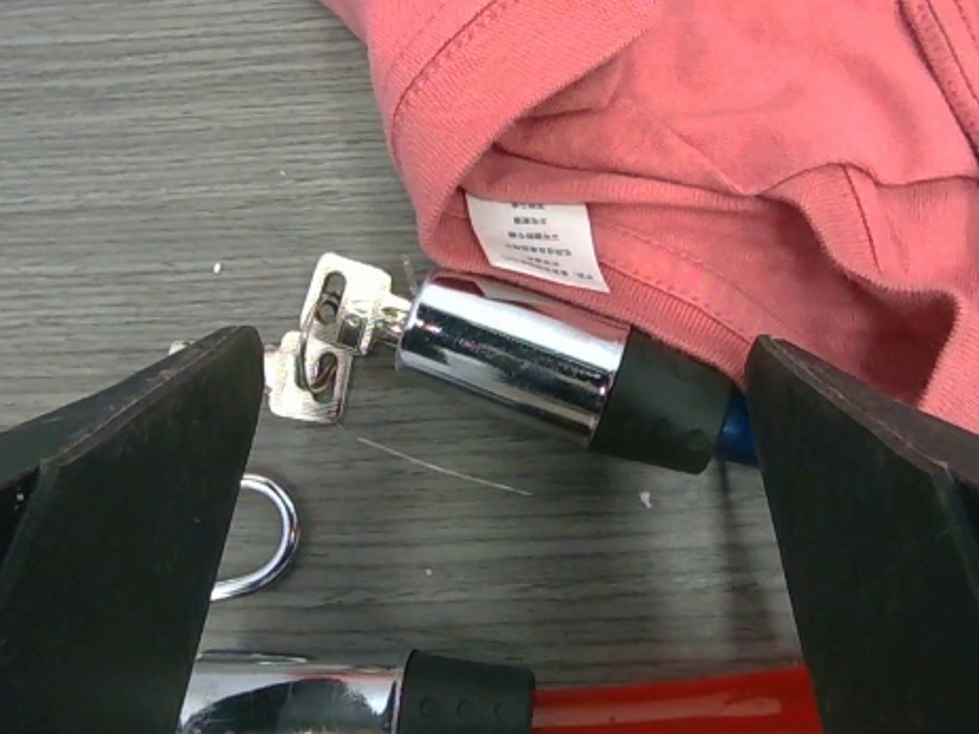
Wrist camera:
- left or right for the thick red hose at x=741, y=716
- The thick red hose at x=741, y=716 lies to the gripper's right.
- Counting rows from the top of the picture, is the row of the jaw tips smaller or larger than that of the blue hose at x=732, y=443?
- The row number is smaller for the jaw tips.
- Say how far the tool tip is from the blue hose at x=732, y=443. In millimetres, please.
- The separation between the fingertips and the blue hose at x=732, y=443 measures 45 millimetres.
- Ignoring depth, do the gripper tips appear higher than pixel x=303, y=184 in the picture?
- No.
